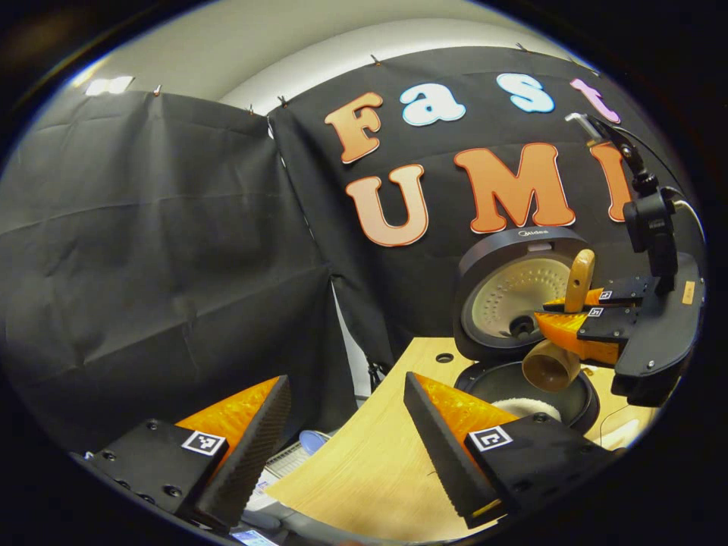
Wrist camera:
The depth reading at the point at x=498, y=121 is 55.2 cm.
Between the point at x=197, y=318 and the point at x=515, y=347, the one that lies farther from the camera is the point at x=197, y=318.
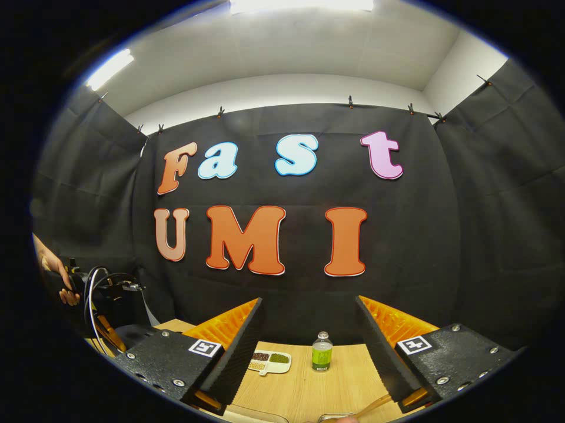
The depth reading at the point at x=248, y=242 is 77.0 cm.
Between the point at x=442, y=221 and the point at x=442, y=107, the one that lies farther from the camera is the point at x=442, y=107.
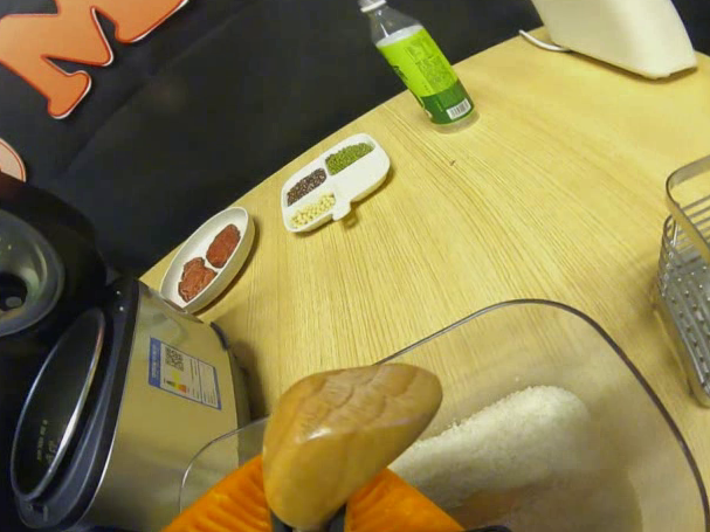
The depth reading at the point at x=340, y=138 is 62.5 cm.
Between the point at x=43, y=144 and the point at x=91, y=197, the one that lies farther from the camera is the point at x=91, y=197.
